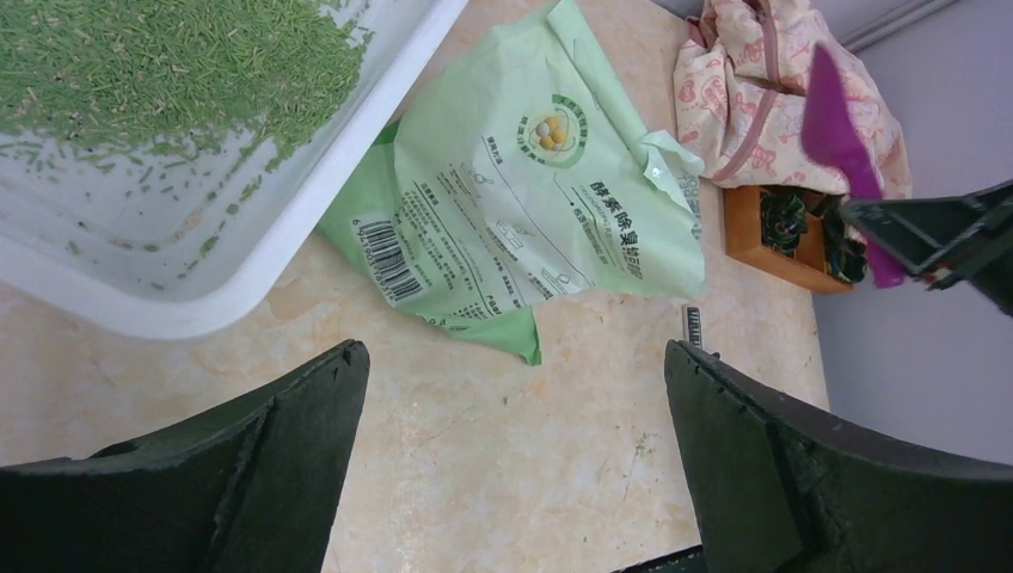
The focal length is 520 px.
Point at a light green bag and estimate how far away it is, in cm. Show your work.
Pixel: (511, 205)
Edge pixels: (409, 312), (643, 124)
Span in the image = √((643 - 409)² + (312 - 124)²) = 300 px
Actual span ≈ 20.7 cm
Distance from the camera = focal length × actual span / span in the image = 520 × 20.7 / 300 = 35.9 cm
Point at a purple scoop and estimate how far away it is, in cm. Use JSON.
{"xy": [832, 143], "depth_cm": 44.2}
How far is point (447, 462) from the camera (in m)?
0.42
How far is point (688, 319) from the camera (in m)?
0.62
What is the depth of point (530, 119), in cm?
32.7
